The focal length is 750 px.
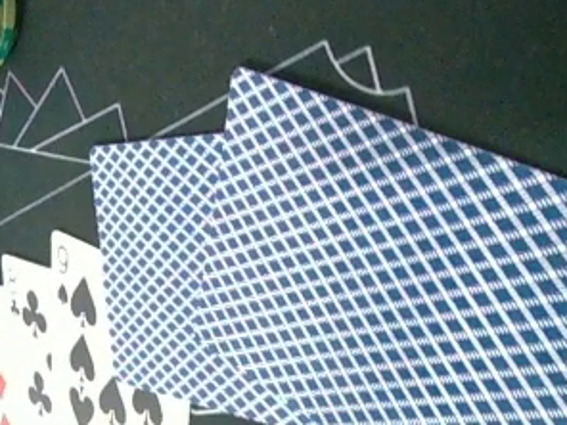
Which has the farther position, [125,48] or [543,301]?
[125,48]

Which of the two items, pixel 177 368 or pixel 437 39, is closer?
pixel 437 39

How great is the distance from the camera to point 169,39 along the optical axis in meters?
0.17

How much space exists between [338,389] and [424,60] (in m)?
0.06

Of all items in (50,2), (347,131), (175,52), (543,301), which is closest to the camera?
(543,301)

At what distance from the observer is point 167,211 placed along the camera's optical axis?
175 mm

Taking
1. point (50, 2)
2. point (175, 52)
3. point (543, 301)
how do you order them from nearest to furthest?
point (543, 301), point (175, 52), point (50, 2)

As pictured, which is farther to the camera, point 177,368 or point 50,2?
point 50,2

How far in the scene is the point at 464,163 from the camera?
0.12 metres

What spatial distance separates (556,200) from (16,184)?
0.17 m

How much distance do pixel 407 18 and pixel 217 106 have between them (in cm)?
4.9

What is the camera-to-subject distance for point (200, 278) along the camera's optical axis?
0.17 metres

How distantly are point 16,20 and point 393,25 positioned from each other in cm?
12.6

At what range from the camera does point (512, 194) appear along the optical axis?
0.12 metres

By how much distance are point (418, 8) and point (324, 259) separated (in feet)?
0.15

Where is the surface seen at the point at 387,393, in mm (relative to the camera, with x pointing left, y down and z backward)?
(-19, 33, -135)

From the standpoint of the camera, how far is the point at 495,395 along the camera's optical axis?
4.74 inches

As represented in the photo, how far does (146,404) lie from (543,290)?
0.372ft

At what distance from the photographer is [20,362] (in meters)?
0.24

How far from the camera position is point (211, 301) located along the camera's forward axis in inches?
6.55

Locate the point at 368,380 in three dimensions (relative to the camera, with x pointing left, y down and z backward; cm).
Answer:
(-1.6, 3.1, -13.8)

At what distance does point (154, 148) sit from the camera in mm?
175

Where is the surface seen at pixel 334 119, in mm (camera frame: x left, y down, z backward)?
(-9, -16, -138)
